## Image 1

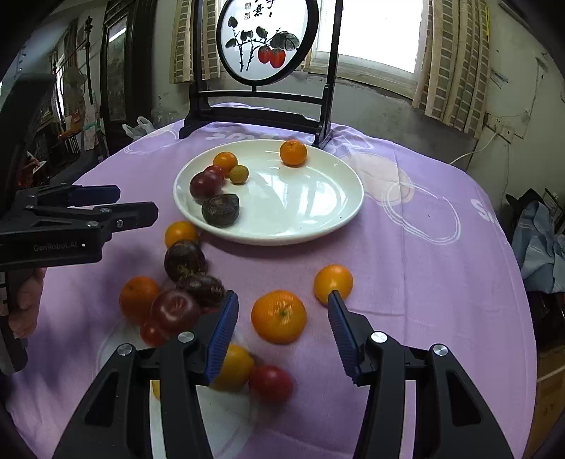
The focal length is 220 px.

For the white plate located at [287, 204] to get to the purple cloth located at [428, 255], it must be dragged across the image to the right.
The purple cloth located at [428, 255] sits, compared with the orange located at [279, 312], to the right in the photo.
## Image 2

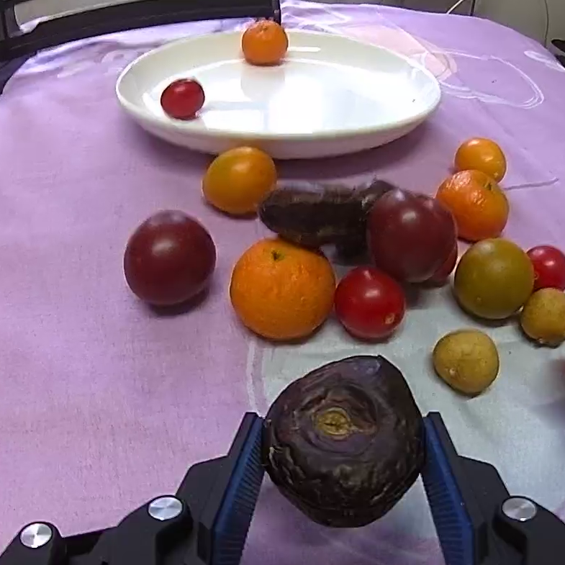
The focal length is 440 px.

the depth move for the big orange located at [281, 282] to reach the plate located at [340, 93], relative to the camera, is farther
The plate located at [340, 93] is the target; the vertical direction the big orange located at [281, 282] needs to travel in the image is up.
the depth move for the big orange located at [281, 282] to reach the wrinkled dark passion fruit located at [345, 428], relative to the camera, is closer
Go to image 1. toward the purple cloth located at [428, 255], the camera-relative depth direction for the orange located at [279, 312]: farther
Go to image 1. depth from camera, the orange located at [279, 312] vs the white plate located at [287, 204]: closer
